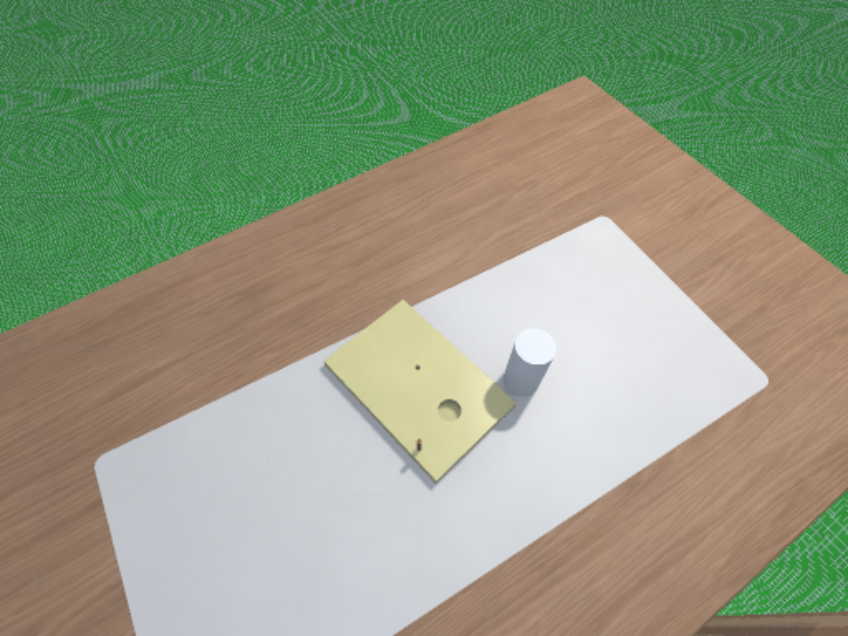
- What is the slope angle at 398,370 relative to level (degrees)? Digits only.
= 0
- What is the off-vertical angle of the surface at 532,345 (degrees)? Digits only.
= 90
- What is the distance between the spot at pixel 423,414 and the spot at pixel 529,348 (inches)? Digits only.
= 4.3
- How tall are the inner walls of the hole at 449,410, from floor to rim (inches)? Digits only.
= 0.4
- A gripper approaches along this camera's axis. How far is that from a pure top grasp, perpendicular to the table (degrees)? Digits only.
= 31
